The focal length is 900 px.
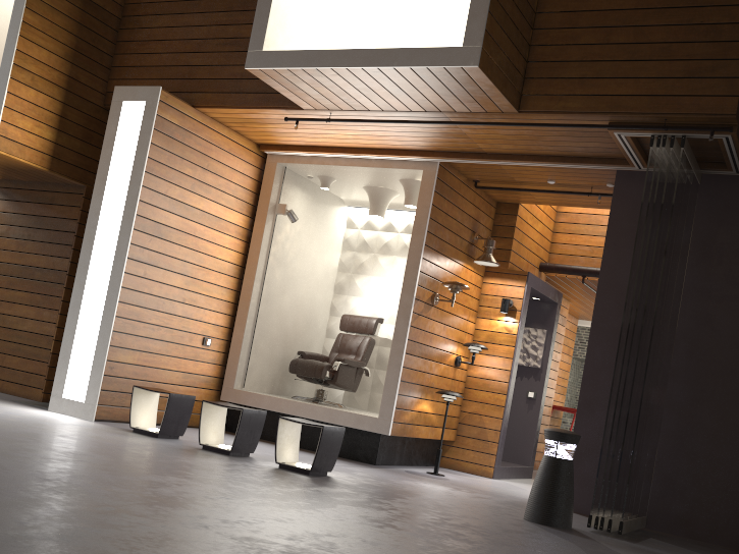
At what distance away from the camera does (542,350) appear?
11.1 meters

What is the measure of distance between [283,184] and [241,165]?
1.96 ft

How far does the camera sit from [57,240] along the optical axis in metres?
9.20

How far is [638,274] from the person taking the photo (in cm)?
675

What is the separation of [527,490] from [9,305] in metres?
5.68

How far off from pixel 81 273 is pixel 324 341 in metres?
3.50

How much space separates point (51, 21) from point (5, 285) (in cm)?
275

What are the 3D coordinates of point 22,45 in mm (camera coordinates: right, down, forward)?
(-3173, -2119, 8332)

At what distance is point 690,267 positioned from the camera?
772 cm

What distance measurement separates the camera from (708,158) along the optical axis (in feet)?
24.4

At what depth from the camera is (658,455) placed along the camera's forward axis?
753cm

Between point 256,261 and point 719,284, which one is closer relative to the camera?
point 719,284

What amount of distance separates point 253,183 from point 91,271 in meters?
2.14

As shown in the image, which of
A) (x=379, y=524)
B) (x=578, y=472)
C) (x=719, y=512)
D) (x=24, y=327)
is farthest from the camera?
(x=24, y=327)

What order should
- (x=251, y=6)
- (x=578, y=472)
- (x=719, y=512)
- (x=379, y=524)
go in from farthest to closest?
(x=251, y=6), (x=578, y=472), (x=719, y=512), (x=379, y=524)

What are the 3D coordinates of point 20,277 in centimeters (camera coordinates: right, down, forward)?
(-363, 1, 935)

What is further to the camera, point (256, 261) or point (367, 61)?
point (256, 261)

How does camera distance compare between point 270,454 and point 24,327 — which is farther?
point 24,327

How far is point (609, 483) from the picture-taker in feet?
21.4

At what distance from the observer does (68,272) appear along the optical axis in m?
9.05

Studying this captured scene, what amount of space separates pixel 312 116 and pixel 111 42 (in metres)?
2.52

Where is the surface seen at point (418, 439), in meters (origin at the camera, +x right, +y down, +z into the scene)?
(0.52, 1.73, 9.55)

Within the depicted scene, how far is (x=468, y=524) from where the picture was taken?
222 inches
